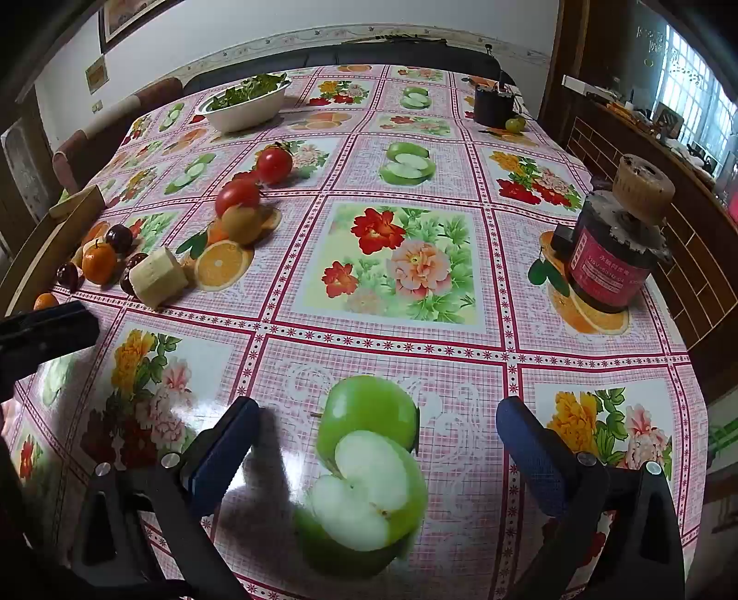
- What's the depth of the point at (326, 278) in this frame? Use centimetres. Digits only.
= 15.3
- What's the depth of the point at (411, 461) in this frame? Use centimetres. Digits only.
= 9.8
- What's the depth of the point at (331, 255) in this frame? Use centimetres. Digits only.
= 16.4
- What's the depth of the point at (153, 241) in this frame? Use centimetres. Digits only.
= 18.2
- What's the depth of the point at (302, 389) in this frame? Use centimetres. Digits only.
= 11.7
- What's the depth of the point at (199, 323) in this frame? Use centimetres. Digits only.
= 13.7
